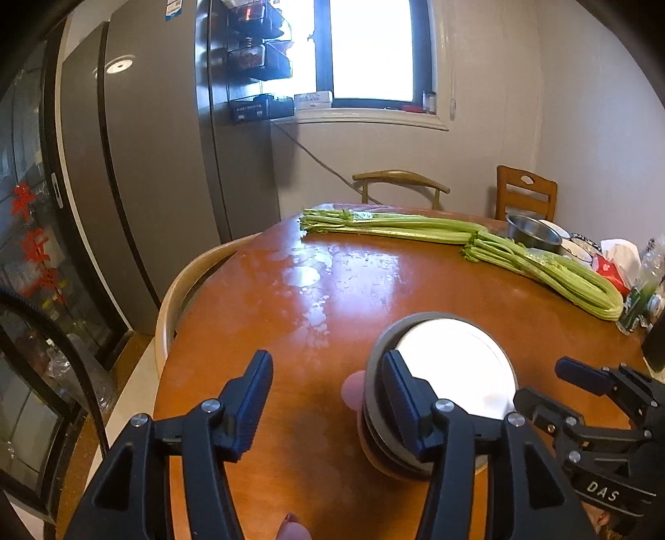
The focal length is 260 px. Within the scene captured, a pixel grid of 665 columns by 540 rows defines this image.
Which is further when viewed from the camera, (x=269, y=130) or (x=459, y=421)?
(x=269, y=130)

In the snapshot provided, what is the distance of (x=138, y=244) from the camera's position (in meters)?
0.84

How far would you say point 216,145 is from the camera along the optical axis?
2.190 feet

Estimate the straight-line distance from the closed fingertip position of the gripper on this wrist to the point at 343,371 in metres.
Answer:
0.15

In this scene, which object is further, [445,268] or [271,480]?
[445,268]

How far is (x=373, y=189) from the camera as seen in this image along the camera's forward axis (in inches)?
50.14

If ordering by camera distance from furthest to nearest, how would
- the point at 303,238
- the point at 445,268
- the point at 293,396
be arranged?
1. the point at 303,238
2. the point at 445,268
3. the point at 293,396

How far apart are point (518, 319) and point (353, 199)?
1159 mm

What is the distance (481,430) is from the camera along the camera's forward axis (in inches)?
2.45

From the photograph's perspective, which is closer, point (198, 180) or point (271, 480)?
point (271, 480)

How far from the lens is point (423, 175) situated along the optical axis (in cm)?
119.7

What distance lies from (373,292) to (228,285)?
9.24 inches

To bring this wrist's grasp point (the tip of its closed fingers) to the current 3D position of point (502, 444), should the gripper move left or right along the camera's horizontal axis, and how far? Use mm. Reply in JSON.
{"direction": "right", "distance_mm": 53}

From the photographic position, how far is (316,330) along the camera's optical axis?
32.2 cm

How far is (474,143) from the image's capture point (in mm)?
1039

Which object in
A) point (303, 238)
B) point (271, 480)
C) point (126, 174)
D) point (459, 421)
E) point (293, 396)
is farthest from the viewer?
point (126, 174)

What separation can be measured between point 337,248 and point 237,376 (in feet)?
1.02

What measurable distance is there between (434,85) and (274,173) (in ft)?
3.27

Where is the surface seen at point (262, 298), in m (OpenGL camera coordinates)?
(-0.101, -0.012, -0.374)

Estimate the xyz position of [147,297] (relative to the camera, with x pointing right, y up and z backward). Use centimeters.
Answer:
(-91.6, -3.6, -104.2)

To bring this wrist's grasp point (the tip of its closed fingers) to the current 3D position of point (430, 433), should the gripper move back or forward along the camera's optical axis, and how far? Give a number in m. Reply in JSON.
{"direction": "back", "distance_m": 0.065}

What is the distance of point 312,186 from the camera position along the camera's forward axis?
1304 millimetres

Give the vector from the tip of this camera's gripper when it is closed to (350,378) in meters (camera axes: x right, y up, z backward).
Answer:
(0.019, -0.048, -0.099)

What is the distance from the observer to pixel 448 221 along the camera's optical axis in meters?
0.48

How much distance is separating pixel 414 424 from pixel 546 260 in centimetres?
49.7

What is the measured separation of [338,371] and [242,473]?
0.15m

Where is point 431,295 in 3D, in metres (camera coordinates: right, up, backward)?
(0.156, -0.008, -0.372)
